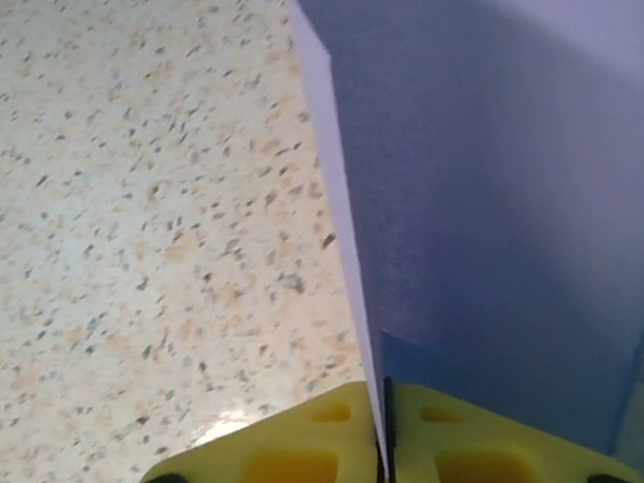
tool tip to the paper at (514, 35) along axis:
6.1 cm
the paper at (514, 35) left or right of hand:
Right
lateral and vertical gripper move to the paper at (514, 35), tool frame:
Right 2.8 cm, then up 4.6 cm
